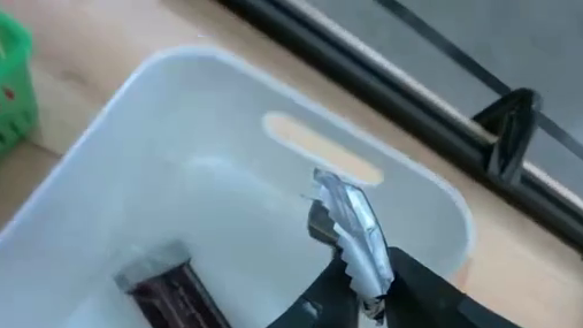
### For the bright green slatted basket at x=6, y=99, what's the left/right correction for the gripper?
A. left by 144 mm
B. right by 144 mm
A

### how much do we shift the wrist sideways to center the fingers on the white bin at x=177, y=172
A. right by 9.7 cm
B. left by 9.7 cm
B

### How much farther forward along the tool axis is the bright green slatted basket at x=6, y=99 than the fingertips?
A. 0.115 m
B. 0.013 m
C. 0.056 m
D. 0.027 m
C

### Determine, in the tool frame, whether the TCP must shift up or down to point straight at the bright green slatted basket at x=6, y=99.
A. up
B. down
A

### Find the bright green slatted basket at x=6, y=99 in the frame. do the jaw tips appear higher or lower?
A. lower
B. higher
A

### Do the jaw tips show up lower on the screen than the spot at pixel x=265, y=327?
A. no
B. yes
A

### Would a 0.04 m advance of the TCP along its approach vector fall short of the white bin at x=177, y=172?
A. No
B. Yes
B

